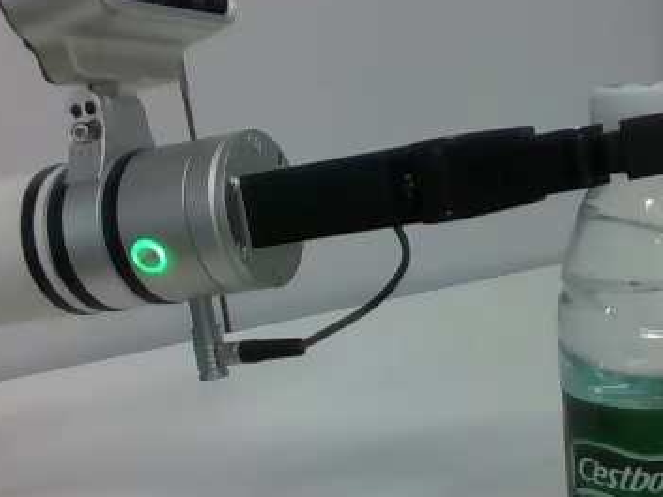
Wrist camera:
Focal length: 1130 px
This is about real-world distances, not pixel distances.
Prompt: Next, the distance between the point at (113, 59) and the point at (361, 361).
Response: 337 millimetres

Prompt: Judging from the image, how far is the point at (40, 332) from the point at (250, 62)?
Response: 227 millimetres

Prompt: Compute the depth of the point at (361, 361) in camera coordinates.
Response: 697 millimetres

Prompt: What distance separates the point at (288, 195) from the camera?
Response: 364 millimetres

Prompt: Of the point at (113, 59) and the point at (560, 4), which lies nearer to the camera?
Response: the point at (113, 59)

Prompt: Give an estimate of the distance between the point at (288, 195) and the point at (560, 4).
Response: 508 millimetres

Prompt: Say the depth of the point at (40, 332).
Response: 777 millimetres

